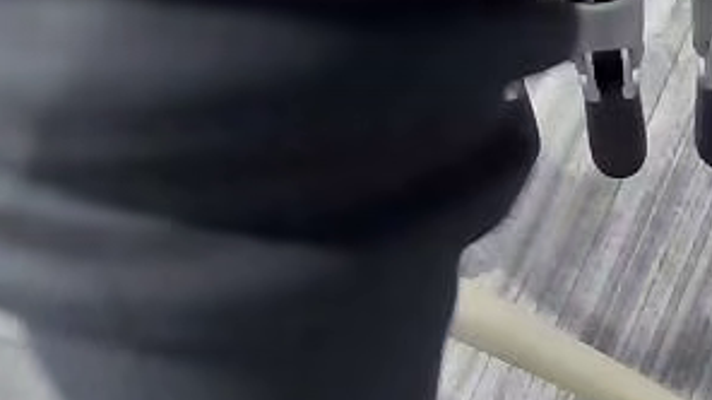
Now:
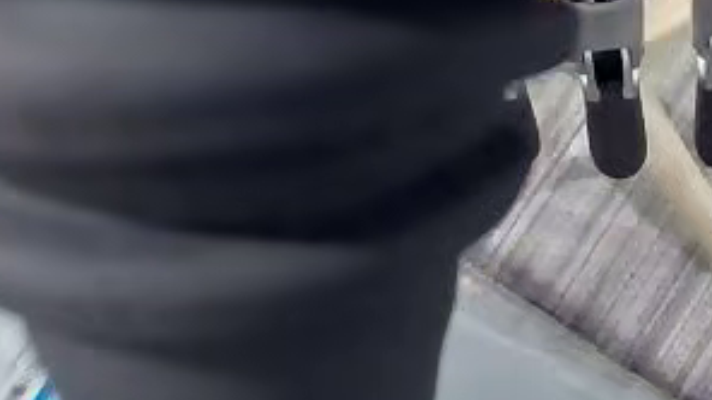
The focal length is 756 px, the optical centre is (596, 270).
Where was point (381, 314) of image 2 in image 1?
on the gripper
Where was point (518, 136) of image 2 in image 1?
on the gripper
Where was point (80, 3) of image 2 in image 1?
on the gripper
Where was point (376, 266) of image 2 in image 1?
on the gripper
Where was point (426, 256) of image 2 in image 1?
on the gripper
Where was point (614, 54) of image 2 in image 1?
on the gripper
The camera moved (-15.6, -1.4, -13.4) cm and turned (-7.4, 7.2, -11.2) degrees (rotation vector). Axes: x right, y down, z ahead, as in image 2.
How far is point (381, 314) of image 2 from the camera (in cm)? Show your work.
Same point in image 1: it moves with the camera, so can't triangulate
Estimated depth ≈ 6.0 cm
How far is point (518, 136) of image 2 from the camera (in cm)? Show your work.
Same point in image 1: it moves with the camera, so can't triangulate
Estimated depth ≈ 6.5 cm
